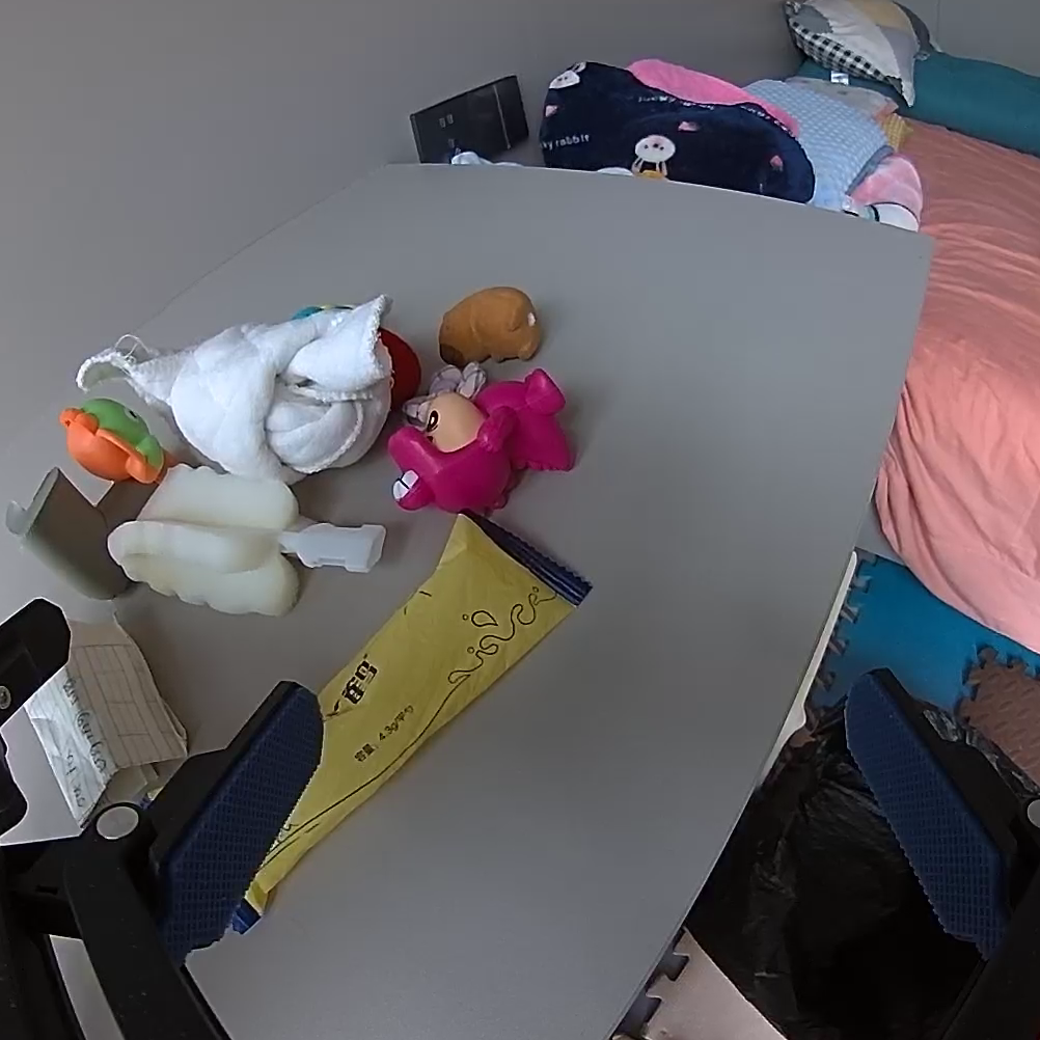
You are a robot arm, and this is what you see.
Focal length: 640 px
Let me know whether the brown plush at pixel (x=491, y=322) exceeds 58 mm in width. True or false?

false

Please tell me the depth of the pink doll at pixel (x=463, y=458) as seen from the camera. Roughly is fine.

20 cm

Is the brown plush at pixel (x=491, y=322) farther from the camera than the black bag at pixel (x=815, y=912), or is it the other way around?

the black bag

